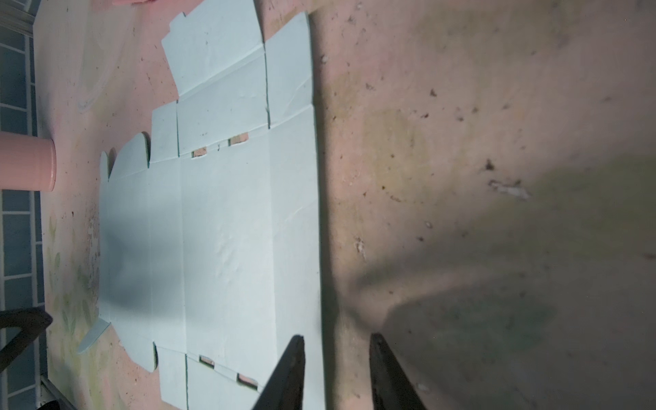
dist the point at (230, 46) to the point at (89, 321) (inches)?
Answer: 15.7
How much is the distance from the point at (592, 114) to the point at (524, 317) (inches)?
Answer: 2.4
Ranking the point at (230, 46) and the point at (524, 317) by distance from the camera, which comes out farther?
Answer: point at (230, 46)
